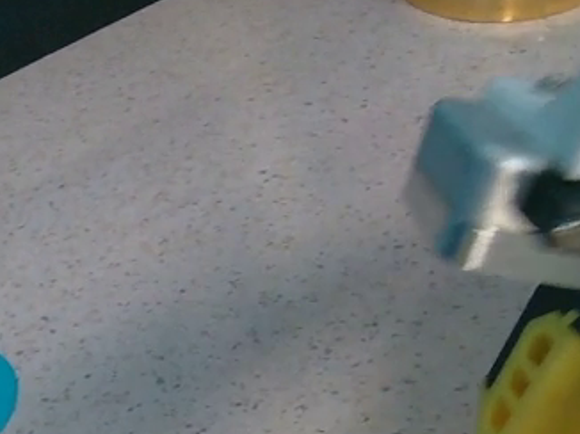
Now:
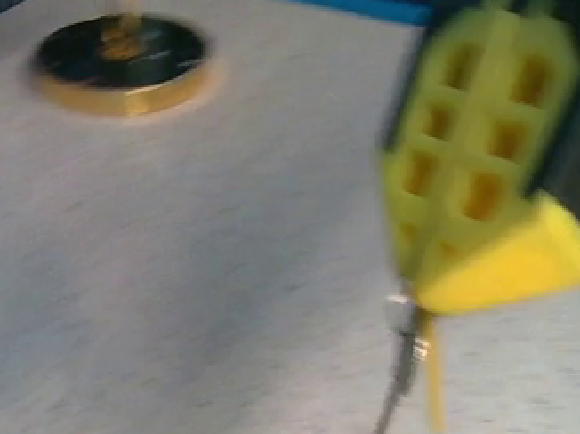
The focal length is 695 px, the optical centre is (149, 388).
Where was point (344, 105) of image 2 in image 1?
out of view
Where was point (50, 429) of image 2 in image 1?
[357, 345]
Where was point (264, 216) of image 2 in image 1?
out of view
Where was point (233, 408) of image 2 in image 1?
hidden
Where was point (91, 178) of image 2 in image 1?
[439, 91]
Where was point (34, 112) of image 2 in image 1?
[385, 14]
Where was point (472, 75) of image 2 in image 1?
moved
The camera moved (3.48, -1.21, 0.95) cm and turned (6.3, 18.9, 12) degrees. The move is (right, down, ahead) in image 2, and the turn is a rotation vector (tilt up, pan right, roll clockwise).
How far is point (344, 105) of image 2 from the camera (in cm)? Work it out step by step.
In image 1: out of view, so can't triangulate
Estimated depth ≈ 55.8 cm
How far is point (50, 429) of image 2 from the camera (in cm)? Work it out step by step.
In image 1: (357, 345)
Lens distortion: small
Without the rotation = (357, 345) rotated by (-6.3, -18.9, -12) degrees = (118, 405)
Shift in x = 118 - 50 = 68 px
Pixels from centre = 118 - 149 = -31 px
Depth = (focal length × move right - pixels from centre × move ahead) / shift = (695 × 3.48 - (-31) × 0.95) / 68 = (2418.6 - (-29.45)) / 68 = 2448.05 / 68 = 36.0 cm
